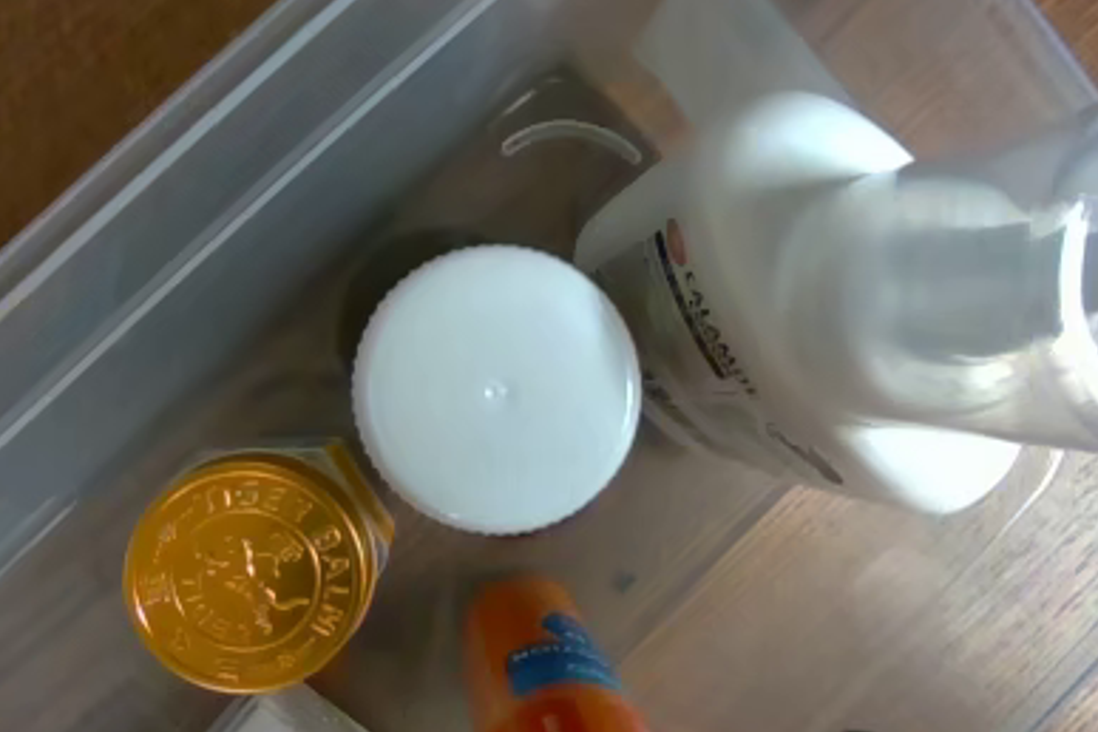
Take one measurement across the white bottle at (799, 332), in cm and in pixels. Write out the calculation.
True size: about 5.4 cm
Edge pixels: (707, 132), (876, 497)
Apparent size = sqrt((876 - 707)^2 + (497 - 132)^2) = 402 px
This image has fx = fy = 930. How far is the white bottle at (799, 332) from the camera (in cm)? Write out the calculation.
Distance from the camera = focal length * true size / apparent size = 930 * 5.4 / 402 = 12.5 cm
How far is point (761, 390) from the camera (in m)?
0.126
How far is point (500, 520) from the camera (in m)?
0.095
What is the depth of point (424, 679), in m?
0.214
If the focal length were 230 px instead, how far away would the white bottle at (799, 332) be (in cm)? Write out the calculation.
Distance from the camera = focal length * true size / apparent size = 230 * 5.4 / 402 = 3.1 cm
